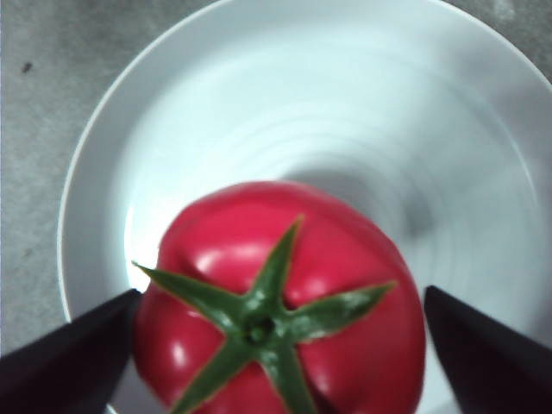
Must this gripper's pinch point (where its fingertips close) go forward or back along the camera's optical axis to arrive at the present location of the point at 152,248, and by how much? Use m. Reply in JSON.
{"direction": "forward", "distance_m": 0.031}

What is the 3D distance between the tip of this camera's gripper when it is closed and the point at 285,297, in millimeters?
40

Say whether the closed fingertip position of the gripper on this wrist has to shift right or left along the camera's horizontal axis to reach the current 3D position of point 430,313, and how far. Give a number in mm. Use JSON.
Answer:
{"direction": "right", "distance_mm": 43}

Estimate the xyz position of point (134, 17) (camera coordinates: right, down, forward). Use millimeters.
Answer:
(-60, -76, 159)

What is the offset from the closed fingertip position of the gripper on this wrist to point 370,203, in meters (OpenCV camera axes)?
(0.032, -0.030, 0.024)

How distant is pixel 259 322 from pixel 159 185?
90 mm

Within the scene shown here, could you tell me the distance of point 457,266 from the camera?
143 millimetres

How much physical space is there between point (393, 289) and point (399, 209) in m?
0.06

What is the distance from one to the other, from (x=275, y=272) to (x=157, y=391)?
0.132 ft

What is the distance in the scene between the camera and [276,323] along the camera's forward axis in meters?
0.08

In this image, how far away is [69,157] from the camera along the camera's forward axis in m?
0.16

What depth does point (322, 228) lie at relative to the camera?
9.0 centimetres

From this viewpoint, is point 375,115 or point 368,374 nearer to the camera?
point 368,374

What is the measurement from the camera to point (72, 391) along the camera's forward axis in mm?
88

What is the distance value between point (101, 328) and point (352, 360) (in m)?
0.06

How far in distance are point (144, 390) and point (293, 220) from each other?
0.350 feet

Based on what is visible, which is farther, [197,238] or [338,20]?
[338,20]

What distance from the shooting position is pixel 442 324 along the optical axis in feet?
0.35

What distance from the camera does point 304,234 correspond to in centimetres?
8.8

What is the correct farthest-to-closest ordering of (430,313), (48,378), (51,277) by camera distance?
(51,277), (430,313), (48,378)

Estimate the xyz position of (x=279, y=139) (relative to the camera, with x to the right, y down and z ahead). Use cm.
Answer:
(-0.1, -2.6, 15.0)

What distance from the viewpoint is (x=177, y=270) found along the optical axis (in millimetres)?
91

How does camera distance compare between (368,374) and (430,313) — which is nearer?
(368,374)

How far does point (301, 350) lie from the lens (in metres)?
0.08

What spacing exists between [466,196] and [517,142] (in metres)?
0.03

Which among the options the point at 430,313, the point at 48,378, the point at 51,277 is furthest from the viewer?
the point at 51,277

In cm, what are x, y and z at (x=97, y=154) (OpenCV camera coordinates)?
(-6.9, -1.9, 14.6)
